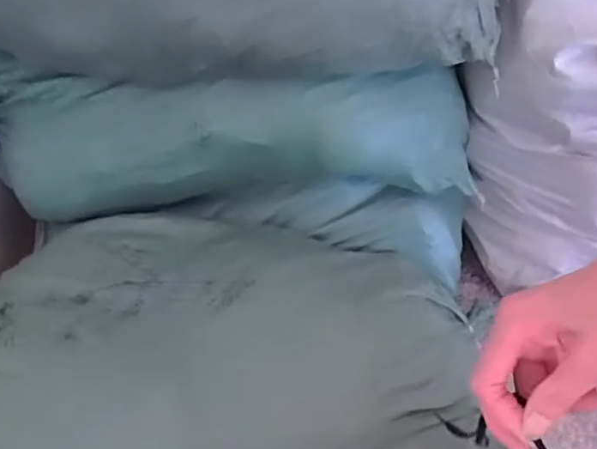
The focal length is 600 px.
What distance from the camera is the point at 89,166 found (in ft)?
3.458

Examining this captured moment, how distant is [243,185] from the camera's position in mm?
1167

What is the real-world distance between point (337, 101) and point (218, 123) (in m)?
0.211

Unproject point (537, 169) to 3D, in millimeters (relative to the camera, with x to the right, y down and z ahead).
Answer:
(483, -111, 1179)

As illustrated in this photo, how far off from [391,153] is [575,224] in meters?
0.458

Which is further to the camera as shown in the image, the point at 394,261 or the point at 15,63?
the point at 394,261

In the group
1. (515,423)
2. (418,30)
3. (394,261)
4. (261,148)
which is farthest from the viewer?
(394,261)

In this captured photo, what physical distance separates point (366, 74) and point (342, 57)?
0.248 ft

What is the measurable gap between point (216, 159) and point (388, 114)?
1.047ft

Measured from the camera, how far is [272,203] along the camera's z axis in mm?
1207

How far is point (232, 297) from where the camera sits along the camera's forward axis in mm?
949

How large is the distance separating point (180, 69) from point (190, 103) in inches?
2.57

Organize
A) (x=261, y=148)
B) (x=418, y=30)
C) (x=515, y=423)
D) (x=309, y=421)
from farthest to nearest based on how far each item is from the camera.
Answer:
(x=261, y=148) > (x=418, y=30) > (x=309, y=421) > (x=515, y=423)

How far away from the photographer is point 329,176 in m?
1.117

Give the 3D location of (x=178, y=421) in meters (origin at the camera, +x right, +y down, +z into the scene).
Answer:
(-0.162, 0.272, 0.850)

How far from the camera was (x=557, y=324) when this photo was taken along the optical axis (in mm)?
335

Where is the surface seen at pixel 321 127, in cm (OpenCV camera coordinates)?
(4.2, -17.2, 107.5)

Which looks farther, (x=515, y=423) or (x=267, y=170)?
(x=267, y=170)

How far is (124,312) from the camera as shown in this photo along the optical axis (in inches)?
36.75

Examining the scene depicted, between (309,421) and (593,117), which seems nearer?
(309,421)

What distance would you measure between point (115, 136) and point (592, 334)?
86.4cm

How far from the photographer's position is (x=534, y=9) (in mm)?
1033

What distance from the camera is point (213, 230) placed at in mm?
1113
